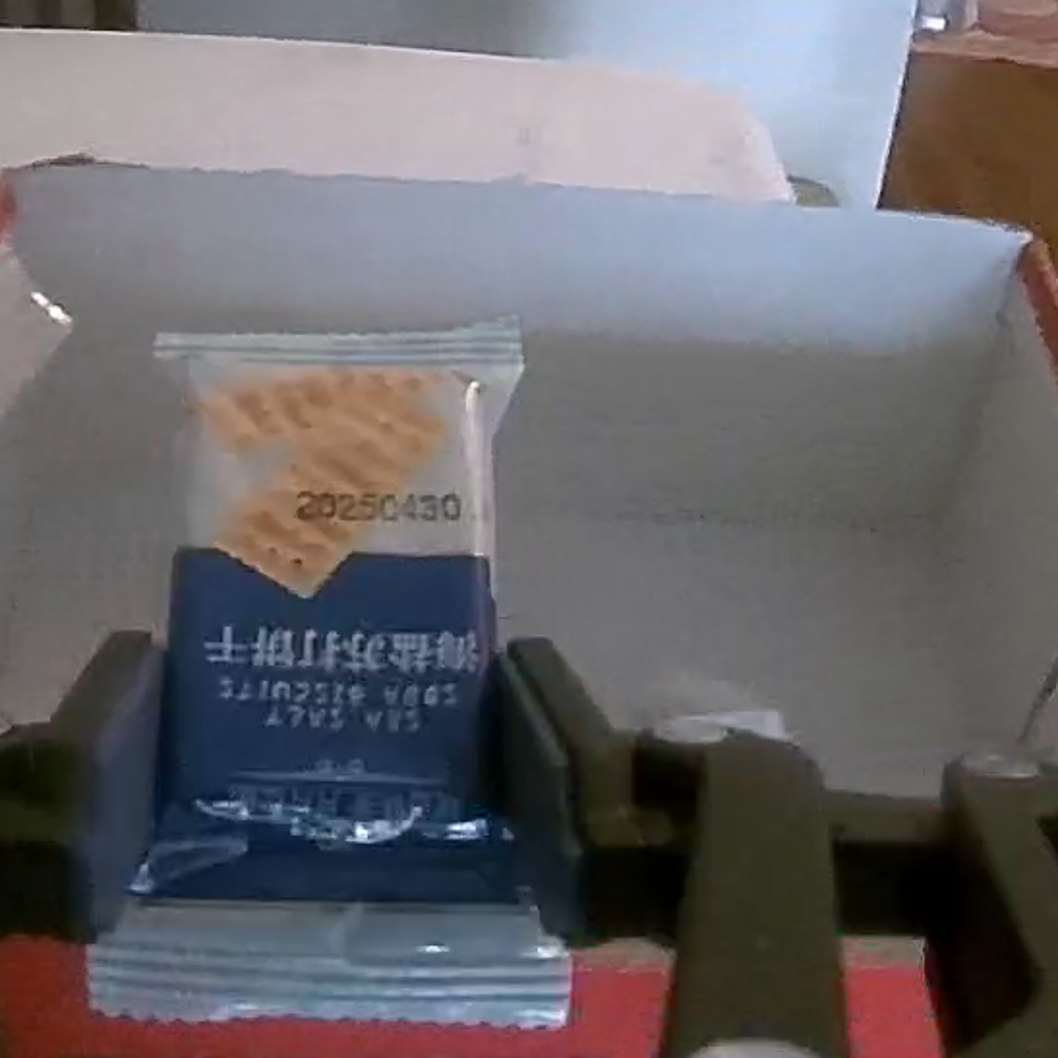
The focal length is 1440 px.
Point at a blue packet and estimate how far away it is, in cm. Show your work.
Pixel: (329, 637)
Opposite edges: (171, 604), (494, 613)
Size in pixels = √((494 - 171)² + (613 - 604)²) = 323 px
Real size ≈ 2.8 cm
Depth = focal length · real size / size in pixels = 1440 · 2.8 / 323 = 12.5 cm
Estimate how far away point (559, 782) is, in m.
0.098
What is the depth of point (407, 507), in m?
0.128
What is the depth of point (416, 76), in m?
0.621
